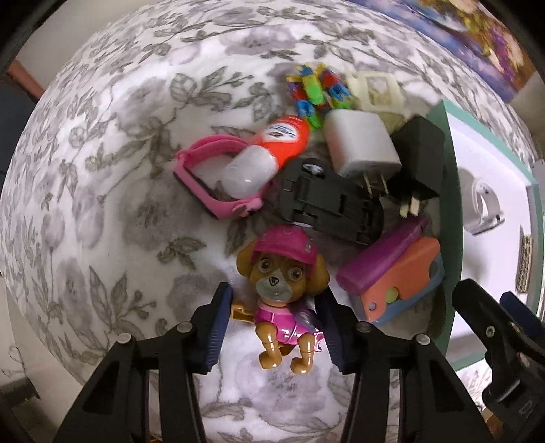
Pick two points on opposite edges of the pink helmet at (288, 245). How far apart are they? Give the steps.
Actual span ~ 2.8 cm
Endpoints: (258, 239), (317, 252)
Span in pixels = sqrt((317 - 258)**2 + (252 - 239)**2) = 60 px
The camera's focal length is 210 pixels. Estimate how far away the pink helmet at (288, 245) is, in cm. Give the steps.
Depth = focal length * actual span / span in pixels = 210 * 2.8 / 60 = 9.8 cm
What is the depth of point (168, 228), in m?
0.109
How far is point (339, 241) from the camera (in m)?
0.109
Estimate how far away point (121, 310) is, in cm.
10.4
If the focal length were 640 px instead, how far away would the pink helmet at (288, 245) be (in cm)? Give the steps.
Depth = focal length * actual span / span in pixels = 640 * 2.8 / 60 = 29.9 cm
